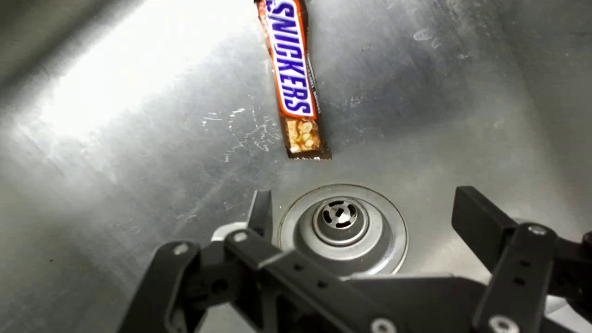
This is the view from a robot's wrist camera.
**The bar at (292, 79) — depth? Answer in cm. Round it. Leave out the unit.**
23

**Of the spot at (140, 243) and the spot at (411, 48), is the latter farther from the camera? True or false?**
False.

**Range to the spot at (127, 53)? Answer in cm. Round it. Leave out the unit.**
25

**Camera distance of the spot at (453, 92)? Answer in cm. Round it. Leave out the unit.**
25

